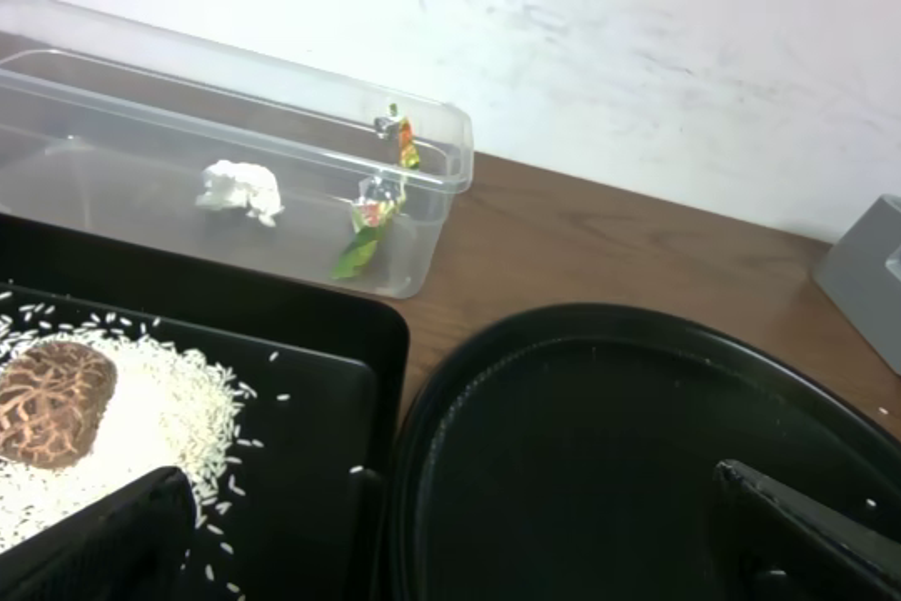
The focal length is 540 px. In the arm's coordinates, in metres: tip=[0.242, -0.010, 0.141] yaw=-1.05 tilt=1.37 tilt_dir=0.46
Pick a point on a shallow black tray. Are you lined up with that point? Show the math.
Shallow black tray: at (581, 416)
Spot straight below the gripper: below the image
Error right in the image ~ 0.124 m
Error up in the image ~ 0.162 m
Image right, in the arm's axes = (cos(yaw), sin(yaw)) = (cos(-1.05), sin(-1.05)) = (0.498, -0.867)
Image up, in the arm's axes = (-sin(yaw), cos(yaw)) = (0.867, 0.498)
Move = error right * image right + error up * image up = 0.124 * (0.498, -0.867) + 0.162 * (0.867, 0.498) = (0.202, -0.027) m
Target = tip + move = (0.242, -0.010) + (0.202, -0.027) = (0.444, -0.037) m
Distance to move = sqrt(0.202**2 + (-0.027)**2) = 0.204 m
Lined up (within 0.02 m)? 0.204 >= 0.02, so no
